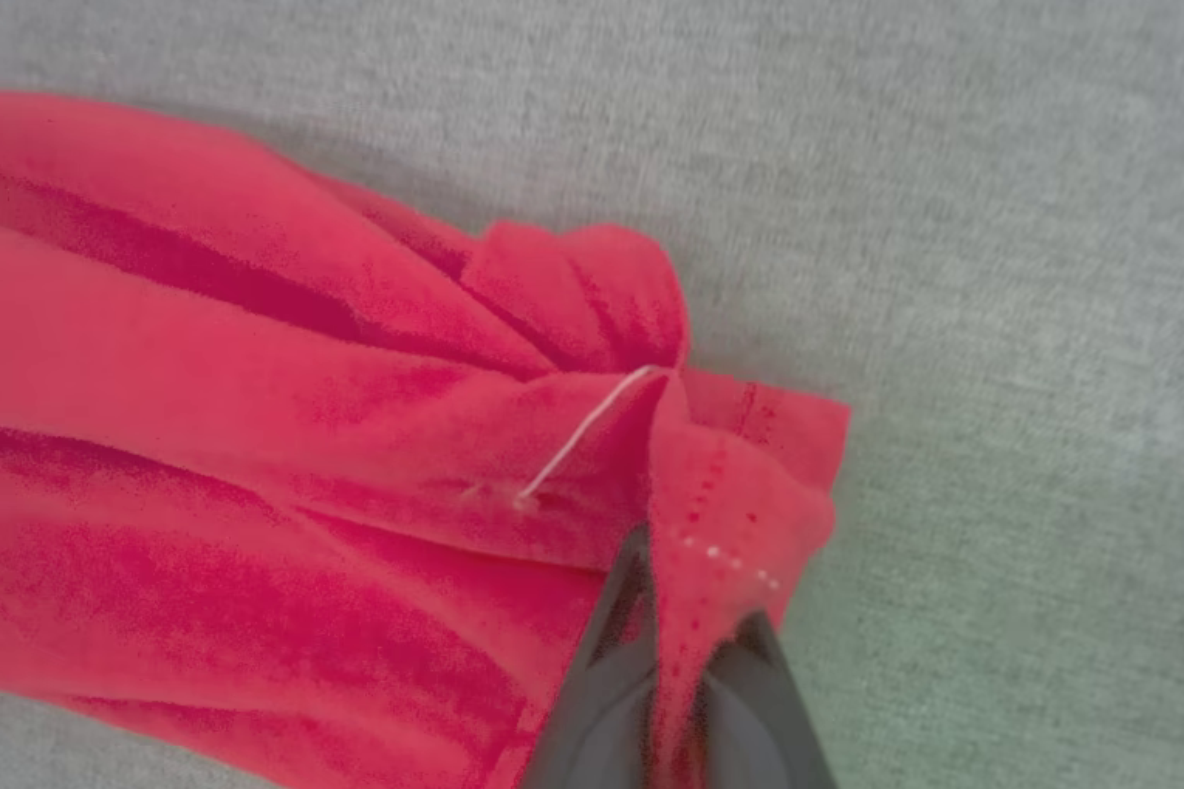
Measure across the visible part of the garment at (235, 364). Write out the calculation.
True span ~ 11.4 cm
Edges: (145, 733), (286, 159)
Span in pixels = sqrt((286 - 145)**2 + (733 - 159)**2) = 591 px
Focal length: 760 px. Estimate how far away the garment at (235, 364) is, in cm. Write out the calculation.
Distance = focal length * true span / span in pixels = 760 * 11.4 / 591 = 14.7 cm
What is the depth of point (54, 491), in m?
0.144
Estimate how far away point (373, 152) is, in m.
0.145
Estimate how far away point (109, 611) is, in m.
0.144
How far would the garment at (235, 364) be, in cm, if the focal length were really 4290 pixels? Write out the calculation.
Distance = focal length * true span / span in pixels = 4290 * 11.4 / 591 = 82.8 cm
